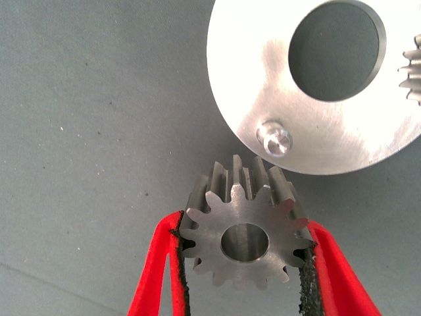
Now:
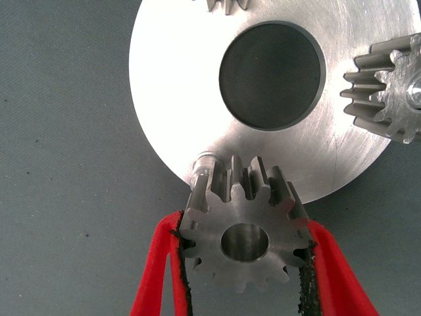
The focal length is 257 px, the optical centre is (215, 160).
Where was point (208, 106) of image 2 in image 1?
[276, 76]
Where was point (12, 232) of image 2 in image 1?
[80, 187]
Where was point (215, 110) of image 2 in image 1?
[282, 80]
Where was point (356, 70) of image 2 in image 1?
[415, 48]
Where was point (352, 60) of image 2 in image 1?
[412, 39]
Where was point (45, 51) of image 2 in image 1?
[130, 18]
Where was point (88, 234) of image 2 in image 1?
[149, 191]
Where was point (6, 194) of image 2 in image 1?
[78, 151]
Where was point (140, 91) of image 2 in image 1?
[216, 59]
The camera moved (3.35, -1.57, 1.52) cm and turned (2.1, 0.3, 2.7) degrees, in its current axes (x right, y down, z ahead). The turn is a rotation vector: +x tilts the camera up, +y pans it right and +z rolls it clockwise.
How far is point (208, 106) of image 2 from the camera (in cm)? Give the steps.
Match in image 1: (276, 76)
Lens distortion: small
With the camera's turn undone = (276, 76) rotated by (-2.1, -0.3, -2.7) degrees = (270, 84)
Parallax in x = 270 - 208 = 62 px
Pixels from centre = 270 - 215 = 55 px
Depth = (focal length * move right - pixels from centre * move ahead) / parallax = (257 * 3.35 - 55 * 1.52) / 62 = (860.95 - 83.6) / 62 = 777.35 / 62 = 12.5 cm
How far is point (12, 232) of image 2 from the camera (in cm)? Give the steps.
Match in image 1: (80, 187)
Lens distortion: small
With the camera's turn undone = (80, 187) rotated by (-2.1, -0.3, -2.7) degrees = (79, 203)
Parallax in x = 79 - 12 = 67 px
Pixels from centre = 79 - 215 = -136 px
Depth = (focal length * move right - pixels from centre * move ahead) / parallax = (257 * 3.35 - (-136) * 1.52) / 67 = (860.95 - (-206.72)) / 67 = 1067.67 / 67 = 15.9 cm
